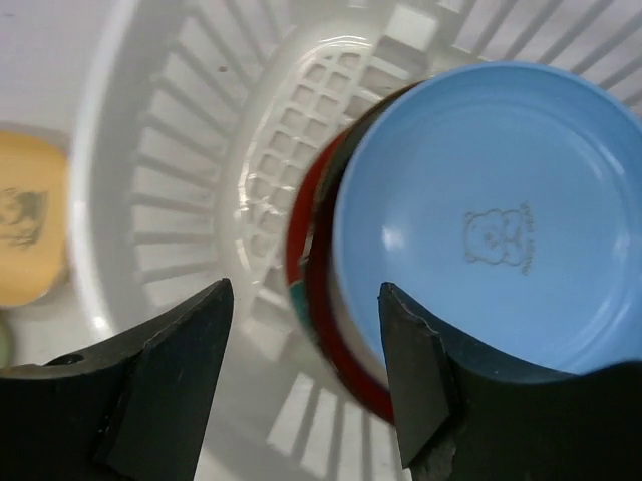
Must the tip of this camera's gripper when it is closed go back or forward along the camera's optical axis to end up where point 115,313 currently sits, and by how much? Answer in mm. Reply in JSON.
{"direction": "forward", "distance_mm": 35}

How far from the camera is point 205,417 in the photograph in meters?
0.12

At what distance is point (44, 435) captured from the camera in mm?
54

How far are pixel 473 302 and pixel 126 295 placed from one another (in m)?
0.18

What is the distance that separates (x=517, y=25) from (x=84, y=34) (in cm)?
35.8

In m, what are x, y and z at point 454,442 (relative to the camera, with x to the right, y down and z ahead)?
(0.024, 0.035, 0.070)

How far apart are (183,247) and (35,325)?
200 mm

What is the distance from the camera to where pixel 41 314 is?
0.35 m

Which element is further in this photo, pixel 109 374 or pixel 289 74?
pixel 289 74

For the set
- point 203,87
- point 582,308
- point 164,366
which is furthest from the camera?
point 203,87

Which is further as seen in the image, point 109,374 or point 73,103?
point 73,103

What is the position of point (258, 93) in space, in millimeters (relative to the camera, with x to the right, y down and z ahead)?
(-52, -127, 326)

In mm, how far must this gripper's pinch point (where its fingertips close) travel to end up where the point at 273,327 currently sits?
192

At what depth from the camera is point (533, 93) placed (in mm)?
211

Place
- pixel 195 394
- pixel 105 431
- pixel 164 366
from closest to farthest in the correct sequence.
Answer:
pixel 105 431
pixel 164 366
pixel 195 394

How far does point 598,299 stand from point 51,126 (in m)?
0.45

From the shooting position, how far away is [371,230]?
0.22m

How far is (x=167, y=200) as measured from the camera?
0.819 ft

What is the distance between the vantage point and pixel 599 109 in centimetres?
21.0

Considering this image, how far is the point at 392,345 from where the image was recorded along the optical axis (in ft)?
0.41

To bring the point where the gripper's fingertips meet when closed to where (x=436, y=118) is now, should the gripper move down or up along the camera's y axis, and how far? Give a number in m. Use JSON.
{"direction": "up", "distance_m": 0.088}

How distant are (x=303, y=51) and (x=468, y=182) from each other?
0.626 feet

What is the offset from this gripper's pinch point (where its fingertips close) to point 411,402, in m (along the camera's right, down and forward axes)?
(0.030, 0.024, -0.049)

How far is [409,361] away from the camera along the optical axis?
0.10 meters

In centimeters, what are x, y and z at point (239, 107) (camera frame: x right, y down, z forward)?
(-6.6, -11.2, 31.6)

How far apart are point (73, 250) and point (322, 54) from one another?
0.812 ft

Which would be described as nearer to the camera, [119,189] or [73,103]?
[119,189]
